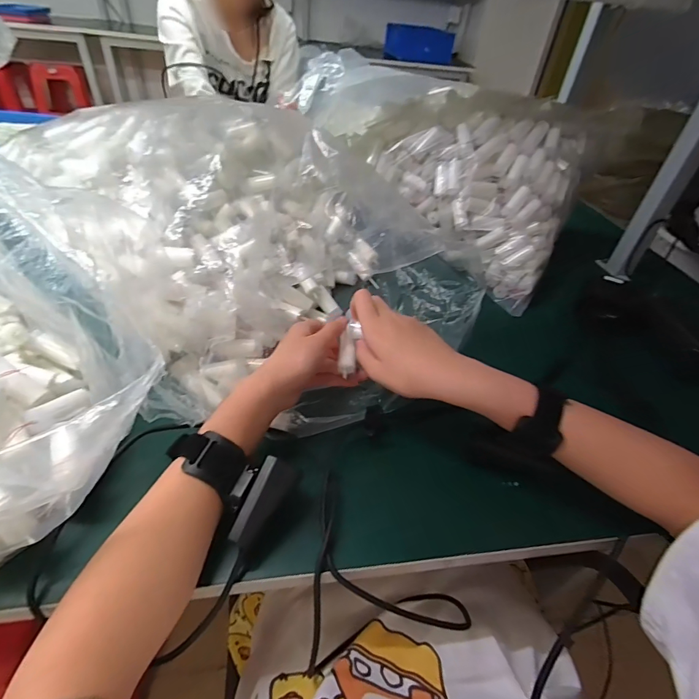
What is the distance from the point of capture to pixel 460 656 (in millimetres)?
390

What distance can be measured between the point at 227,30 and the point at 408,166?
744 mm

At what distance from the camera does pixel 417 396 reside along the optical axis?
0.366 metres

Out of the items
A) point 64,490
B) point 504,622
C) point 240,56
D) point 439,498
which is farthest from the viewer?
point 240,56

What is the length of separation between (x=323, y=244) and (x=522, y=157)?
0.320 m

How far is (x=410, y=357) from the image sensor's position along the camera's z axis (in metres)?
0.364

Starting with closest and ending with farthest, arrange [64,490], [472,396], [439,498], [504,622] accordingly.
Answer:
[64,490], [472,396], [439,498], [504,622]

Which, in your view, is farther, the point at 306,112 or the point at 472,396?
the point at 306,112

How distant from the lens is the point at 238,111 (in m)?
0.567

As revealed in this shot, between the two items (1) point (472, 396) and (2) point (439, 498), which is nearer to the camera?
(1) point (472, 396)

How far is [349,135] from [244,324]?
424 mm

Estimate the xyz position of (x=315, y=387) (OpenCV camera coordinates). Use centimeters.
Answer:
(-3.7, 4.2, 44.7)

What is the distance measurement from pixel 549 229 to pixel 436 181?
0.605ft

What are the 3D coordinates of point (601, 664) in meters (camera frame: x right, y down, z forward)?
(0.423, 0.529, 0.684)

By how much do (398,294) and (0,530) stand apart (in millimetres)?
463

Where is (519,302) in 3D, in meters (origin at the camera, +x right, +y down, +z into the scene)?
(0.255, -0.070, 0.611)

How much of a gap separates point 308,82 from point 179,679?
3.871ft

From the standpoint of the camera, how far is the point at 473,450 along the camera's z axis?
0.405 m

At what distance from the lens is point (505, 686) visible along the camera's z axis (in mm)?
372

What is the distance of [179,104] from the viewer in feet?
1.787

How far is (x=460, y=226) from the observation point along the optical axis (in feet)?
2.032

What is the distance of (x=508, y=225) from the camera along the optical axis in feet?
1.998

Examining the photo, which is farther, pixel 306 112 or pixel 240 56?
pixel 240 56
